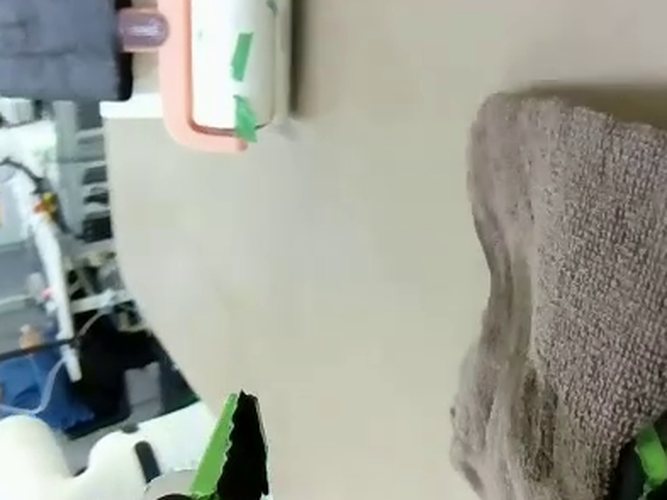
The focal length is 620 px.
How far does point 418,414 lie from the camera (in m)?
0.308

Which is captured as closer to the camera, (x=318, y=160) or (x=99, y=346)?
(x=318, y=160)

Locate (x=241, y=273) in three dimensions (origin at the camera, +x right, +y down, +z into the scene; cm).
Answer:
(-6.8, 1.8, 45.6)

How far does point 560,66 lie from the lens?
19.5cm

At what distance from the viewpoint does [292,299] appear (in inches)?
15.65

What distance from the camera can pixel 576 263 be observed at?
0.150 metres

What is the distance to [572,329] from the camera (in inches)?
5.96

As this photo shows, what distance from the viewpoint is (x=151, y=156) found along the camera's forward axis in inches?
23.34

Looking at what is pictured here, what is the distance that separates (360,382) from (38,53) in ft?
0.854

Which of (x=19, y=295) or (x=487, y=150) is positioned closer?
(x=487, y=150)

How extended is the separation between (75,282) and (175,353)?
173.3 cm

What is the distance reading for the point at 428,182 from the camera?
26.6 centimetres

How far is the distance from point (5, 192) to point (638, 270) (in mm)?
2880

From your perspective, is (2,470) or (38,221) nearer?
(2,470)

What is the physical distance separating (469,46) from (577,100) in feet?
0.179

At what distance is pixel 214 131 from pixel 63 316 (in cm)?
201.1

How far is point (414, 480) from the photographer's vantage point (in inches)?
12.78

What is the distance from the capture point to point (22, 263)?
4635 mm

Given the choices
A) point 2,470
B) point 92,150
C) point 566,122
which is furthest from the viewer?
point 92,150

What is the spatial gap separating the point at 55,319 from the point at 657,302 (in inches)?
93.36

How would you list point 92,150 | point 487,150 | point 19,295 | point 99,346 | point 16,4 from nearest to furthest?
1. point 487,150
2. point 16,4
3. point 92,150
4. point 99,346
5. point 19,295

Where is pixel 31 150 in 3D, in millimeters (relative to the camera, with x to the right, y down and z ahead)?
(-970, -316, 1814)

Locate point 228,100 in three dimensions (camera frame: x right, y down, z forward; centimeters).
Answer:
(-5.4, -7.7, 31.0)
